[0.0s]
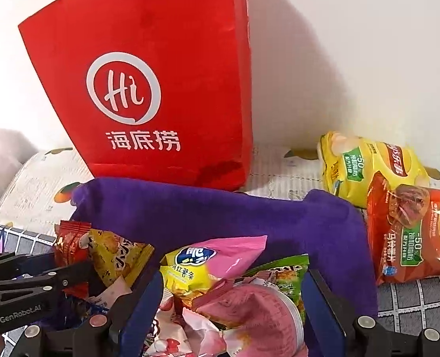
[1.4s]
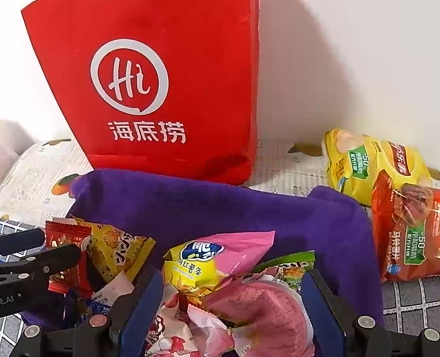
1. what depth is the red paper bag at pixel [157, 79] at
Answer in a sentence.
I'd say 20.0 centimeters.
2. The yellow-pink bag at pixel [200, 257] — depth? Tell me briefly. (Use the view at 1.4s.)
17.2 centimeters.
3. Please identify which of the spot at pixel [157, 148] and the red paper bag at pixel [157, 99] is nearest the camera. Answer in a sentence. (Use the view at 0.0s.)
The nearer one is the red paper bag at pixel [157, 99].
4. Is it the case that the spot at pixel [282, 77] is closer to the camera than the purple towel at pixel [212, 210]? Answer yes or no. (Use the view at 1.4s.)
No.
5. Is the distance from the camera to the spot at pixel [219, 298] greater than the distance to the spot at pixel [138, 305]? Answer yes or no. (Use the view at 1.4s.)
Yes.
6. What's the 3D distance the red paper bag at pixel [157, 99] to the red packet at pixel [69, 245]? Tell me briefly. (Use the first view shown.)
About 15.9 centimeters, straight-line.
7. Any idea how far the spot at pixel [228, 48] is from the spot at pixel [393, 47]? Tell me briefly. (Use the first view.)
Somewhere around 24.0 centimeters.
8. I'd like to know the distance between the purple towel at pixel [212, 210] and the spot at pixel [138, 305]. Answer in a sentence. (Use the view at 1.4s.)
My estimate is 18.9 centimeters.
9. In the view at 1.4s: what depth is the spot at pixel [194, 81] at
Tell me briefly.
Depth: 19.8 centimeters.
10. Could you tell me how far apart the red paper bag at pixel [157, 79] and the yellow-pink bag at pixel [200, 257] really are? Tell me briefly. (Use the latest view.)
Close to 15.5 centimeters.
